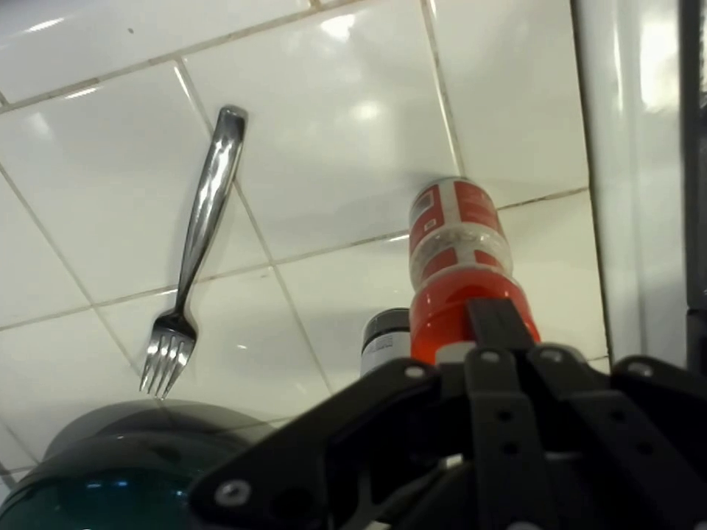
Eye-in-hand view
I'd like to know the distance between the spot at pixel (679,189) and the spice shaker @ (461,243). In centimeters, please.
As the crow flies, the spot at pixel (679,189) to the spice shaker @ (461,243) is 13.7 cm.
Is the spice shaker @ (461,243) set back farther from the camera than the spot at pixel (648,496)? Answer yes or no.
yes
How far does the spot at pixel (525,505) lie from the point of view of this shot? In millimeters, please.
Along the camera's viewing axis, the spot at pixel (525,505) is 73 mm out.
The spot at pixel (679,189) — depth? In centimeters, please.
The spot at pixel (679,189) lies at roughly 25.9 cm from the camera.
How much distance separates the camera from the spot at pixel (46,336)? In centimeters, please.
The distance from the camera to the spot at pixel (46,336) is 34.2 cm.
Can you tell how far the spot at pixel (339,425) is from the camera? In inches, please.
The depth of the spot at pixel (339,425) is 4.0 in.
